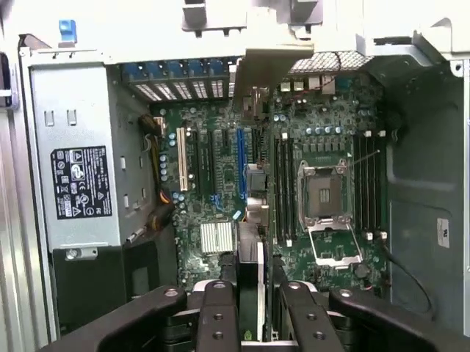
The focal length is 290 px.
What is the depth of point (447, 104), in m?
0.28
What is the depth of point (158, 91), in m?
0.34
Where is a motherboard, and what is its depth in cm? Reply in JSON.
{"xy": [324, 170], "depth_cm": 40.9}
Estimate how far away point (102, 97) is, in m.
0.26
